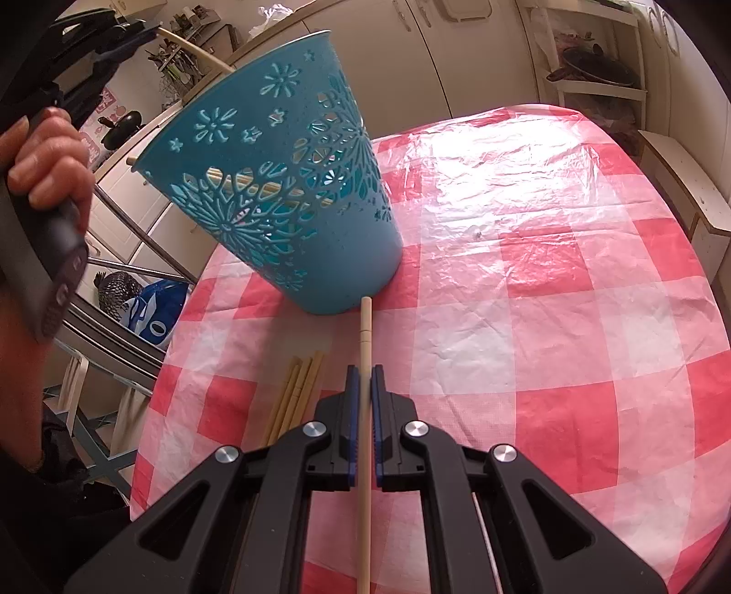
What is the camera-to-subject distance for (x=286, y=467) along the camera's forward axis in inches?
2.45

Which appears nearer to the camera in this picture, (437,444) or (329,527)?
(437,444)

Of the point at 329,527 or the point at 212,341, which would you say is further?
the point at 212,341

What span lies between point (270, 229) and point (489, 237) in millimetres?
143

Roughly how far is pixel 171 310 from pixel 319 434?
769 mm

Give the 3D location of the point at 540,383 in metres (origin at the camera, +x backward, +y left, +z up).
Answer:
(-0.119, -0.089, -0.039)

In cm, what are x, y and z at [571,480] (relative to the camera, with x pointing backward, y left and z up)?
(-8.5, -9.6, -8.2)

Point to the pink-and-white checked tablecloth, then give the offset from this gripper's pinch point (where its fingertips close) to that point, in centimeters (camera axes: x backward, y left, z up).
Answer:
[526, 256], offset (-2.9, -10.3, 6.9)

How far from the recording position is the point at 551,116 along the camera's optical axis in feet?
0.71

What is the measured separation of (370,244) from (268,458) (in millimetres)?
129

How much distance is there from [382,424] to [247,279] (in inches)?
9.13

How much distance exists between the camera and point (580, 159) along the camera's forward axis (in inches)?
6.83

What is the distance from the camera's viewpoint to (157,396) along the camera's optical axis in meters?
0.23

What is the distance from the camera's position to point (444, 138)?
0.871 ft

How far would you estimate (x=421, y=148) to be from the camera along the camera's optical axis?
0.27 m

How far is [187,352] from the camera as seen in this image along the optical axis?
24.8 cm

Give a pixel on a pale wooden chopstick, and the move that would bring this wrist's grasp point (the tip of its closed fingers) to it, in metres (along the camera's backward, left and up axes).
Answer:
(366,347), offset (-0.007, 0.001, 0.016)

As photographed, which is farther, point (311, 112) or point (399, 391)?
point (399, 391)

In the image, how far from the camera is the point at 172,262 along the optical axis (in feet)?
1.73

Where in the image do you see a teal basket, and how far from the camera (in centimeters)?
[293, 192], 11.5 centimeters
